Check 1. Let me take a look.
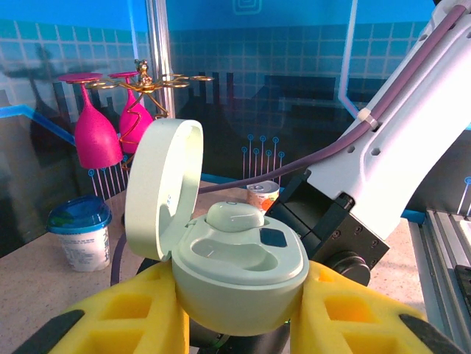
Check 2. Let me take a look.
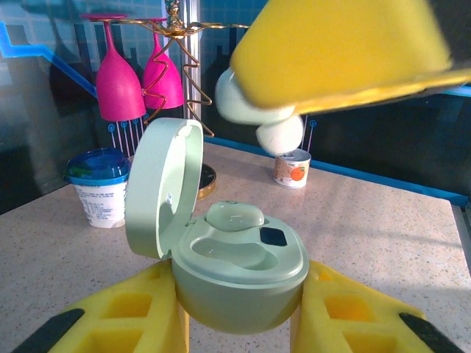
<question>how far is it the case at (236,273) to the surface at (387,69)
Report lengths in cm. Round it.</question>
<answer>5 cm.</answer>
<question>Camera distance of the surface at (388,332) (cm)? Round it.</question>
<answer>5 cm.</answer>
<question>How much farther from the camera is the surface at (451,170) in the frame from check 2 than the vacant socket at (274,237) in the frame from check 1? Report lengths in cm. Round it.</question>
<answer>53 cm.</answer>
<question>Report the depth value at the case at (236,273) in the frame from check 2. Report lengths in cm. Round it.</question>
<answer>7 cm.</answer>
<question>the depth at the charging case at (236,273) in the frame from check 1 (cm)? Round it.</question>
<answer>7 cm.</answer>
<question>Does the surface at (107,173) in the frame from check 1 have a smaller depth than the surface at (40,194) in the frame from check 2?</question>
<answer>No.</answer>
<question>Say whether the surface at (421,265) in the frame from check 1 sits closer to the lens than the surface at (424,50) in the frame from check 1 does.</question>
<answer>No.</answer>
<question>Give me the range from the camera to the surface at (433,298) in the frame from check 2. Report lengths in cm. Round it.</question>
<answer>36 cm.</answer>
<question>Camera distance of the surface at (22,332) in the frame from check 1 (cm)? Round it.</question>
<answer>38 cm.</answer>
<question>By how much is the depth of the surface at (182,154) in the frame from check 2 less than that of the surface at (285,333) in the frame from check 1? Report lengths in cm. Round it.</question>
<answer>10 cm.</answer>
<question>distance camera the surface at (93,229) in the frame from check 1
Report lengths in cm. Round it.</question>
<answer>45 cm.</answer>
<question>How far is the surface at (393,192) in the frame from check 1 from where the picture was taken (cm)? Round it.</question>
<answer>19 cm.</answer>
